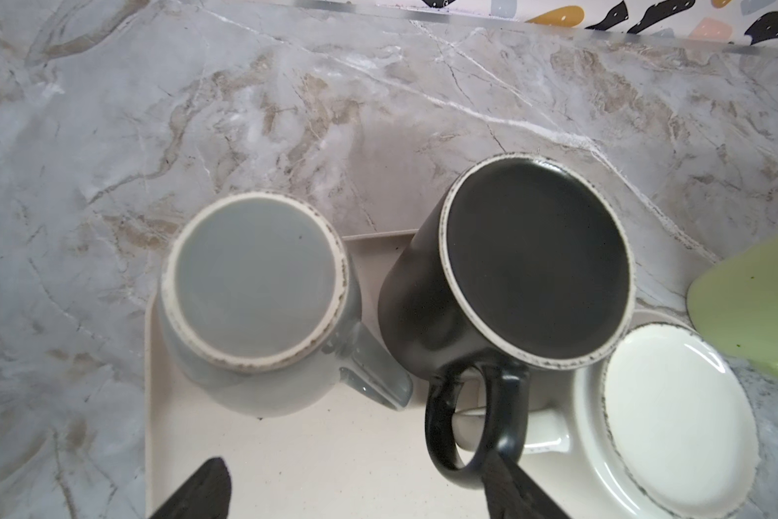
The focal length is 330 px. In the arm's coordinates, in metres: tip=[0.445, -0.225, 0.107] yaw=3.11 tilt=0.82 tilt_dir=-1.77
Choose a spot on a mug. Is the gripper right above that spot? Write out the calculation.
Mug: at (265, 333)
Spot straight below the gripper: (331, 443)
Offset right in the image: about -0.028 m
Offset up in the image: about 0.035 m
Image right, in the arm's axes = (cos(yaw), sin(yaw)) = (cos(3.11), sin(3.11)) = (-1.000, 0.032)
Image up, in the arm's axes = (-sin(yaw), cos(yaw)) = (-0.032, -1.000)
Move = offset right * image right + offset up * image up = -0.028 * (-1.000, 0.032) + 0.035 * (-0.032, -1.000) = (0.027, -0.036) m
Goal = tip + move = (0.445, -0.225) + (0.027, -0.036) = (0.472, -0.261) m
Length of the move = sqrt(0.027^2 + (-0.036)^2) = 0.045 m
Lined up (within 0.02 m)? 0.045 >= 0.02, so no
